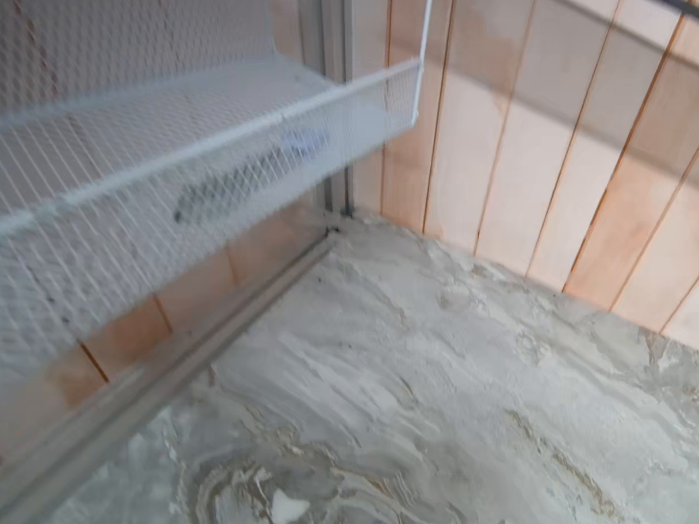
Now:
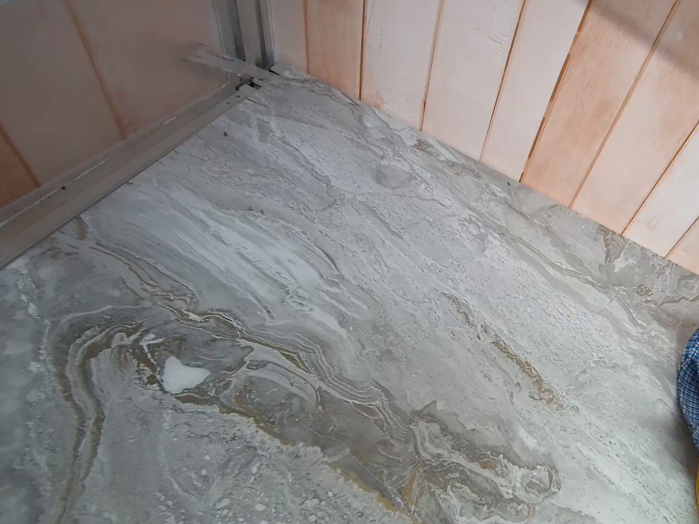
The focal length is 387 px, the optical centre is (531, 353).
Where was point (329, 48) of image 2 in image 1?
[401, 196]
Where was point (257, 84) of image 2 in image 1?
[342, 231]
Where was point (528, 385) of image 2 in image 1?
[589, 497]
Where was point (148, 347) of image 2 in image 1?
[260, 482]
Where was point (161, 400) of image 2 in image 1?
out of view
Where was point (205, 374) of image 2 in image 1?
[306, 506]
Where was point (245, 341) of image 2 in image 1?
[338, 471]
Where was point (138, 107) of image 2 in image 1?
[251, 260]
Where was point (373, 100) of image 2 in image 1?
[434, 233]
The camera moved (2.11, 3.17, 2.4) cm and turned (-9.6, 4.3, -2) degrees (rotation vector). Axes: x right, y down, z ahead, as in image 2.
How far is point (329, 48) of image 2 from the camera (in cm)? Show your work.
Same point in image 1: (401, 196)
Lens distortion: small, but non-square pixels can throw off triangulation
Depth by eye: about 38.4 cm
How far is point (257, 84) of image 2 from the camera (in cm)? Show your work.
Same point in image 1: (342, 231)
Lens distortion: small, but non-square pixels can throw off triangulation
Depth by eye: about 34.9 cm
